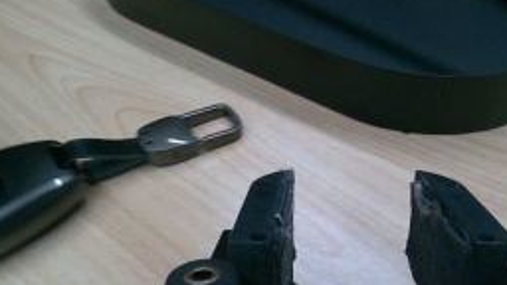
Operator: To centre the metal clasp @ <169, 139> by trimming the frame, which side should I trim, left or right?
a) right
b) left
Robot: a) right
Operator: With the camera turning rightward, would whatever is at the centre of the current view leave the shot earlier or later than the black tray @ <424, 42>?
a) later
b) earlier
Robot: b) earlier
Operator: Rotating the image by a full turn, which half holds the black tray @ <424, 42>, right or left?
a) right
b) left
Robot: a) right
